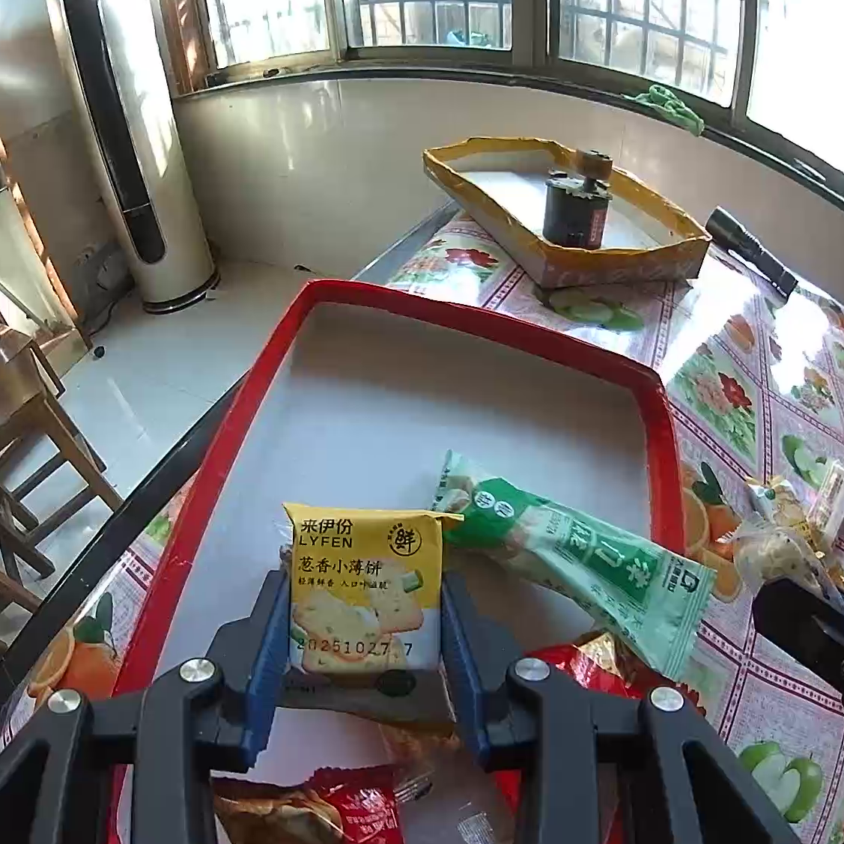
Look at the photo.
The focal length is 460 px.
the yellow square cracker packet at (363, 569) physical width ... 0.035 meters
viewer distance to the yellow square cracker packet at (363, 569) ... 0.109 meters
